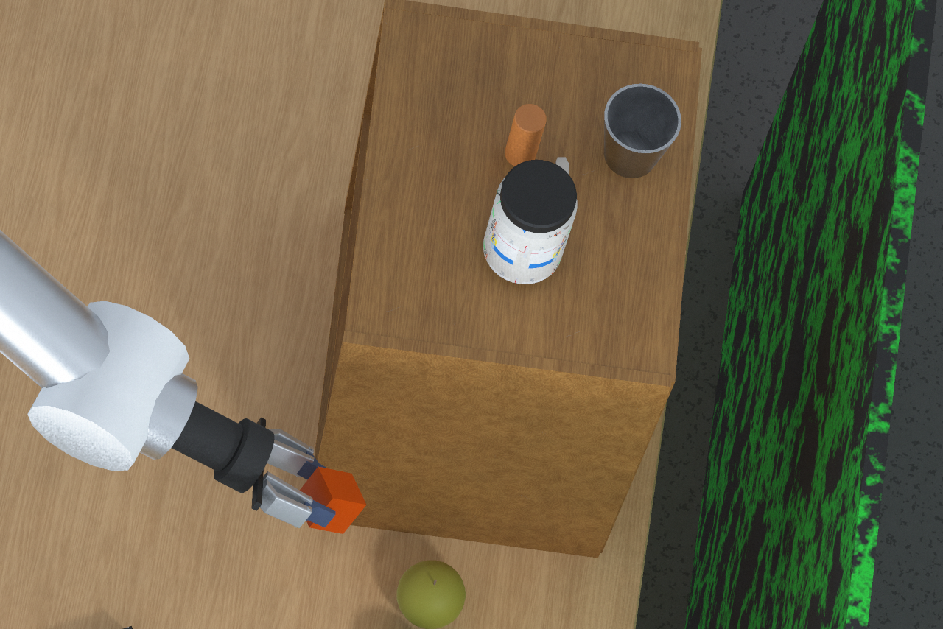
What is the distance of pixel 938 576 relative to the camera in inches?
184.73

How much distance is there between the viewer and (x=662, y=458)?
471.4 centimetres

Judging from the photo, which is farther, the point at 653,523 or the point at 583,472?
the point at 653,523

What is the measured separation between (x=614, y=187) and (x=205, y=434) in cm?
46.5

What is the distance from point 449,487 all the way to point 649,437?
0.254 m

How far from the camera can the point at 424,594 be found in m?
3.750

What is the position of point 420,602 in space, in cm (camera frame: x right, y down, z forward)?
(-5.2, 29.3, 375.0)

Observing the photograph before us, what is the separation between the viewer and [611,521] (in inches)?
147.94

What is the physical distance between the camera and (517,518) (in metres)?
3.776

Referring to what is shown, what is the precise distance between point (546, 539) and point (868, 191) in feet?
1.615

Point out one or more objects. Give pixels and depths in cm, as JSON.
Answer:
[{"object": "cube", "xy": [335, 497], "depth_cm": 341.3}, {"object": "cylinder", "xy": [525, 134], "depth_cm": 344.2}]

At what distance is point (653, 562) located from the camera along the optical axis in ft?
15.272

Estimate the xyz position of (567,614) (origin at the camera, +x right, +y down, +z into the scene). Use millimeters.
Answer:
(100, 312, 3826)

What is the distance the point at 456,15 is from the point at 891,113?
1.502 ft

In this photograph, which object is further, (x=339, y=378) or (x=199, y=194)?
(x=199, y=194)

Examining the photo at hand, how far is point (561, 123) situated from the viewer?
353.1cm

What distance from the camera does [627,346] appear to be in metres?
3.443

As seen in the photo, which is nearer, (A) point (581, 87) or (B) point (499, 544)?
(A) point (581, 87)
